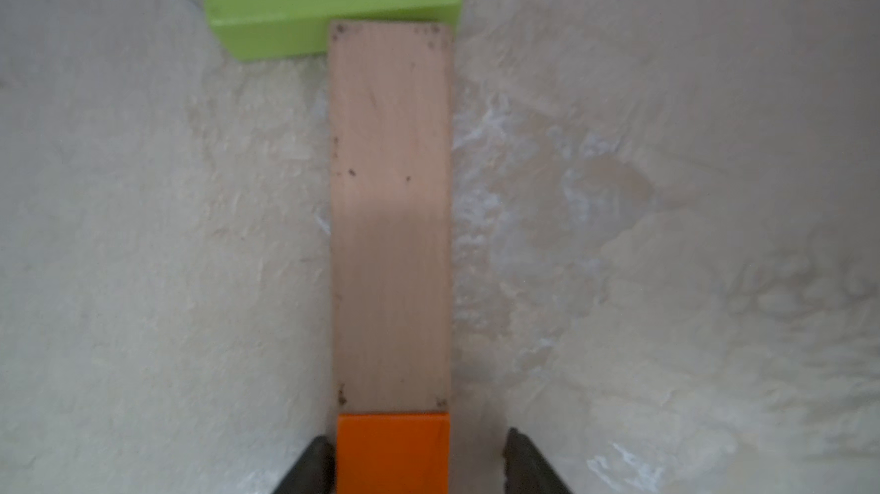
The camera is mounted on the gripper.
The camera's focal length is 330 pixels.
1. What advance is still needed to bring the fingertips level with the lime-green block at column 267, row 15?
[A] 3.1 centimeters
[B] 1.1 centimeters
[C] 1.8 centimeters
[A]
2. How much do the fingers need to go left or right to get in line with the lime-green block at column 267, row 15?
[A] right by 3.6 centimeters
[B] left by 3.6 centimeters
[B]
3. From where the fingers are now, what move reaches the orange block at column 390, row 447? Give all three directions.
Left by 0.8 centimeters, up by 1.4 centimeters, back by 0.6 centimeters.
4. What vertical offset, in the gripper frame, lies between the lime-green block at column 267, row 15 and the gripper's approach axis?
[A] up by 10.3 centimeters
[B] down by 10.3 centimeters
[A]
